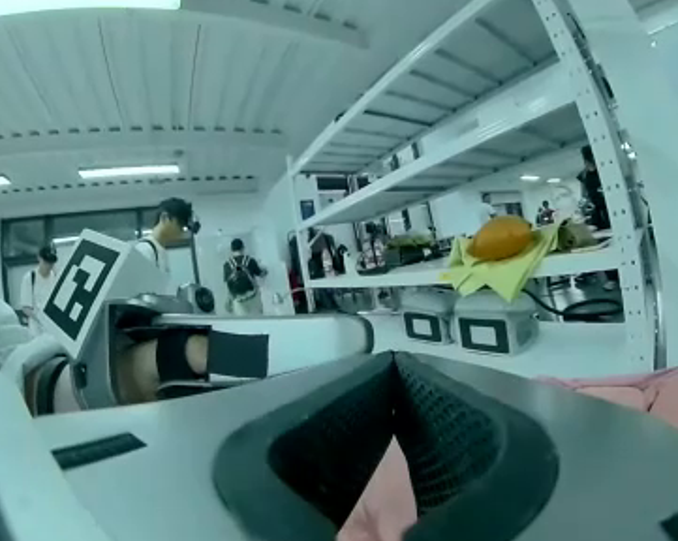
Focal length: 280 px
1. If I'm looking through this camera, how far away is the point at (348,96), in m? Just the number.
2.591
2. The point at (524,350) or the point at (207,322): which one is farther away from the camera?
point at (524,350)
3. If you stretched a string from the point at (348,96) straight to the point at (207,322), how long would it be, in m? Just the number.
3.051
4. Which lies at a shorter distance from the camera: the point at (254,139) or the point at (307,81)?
point at (307,81)
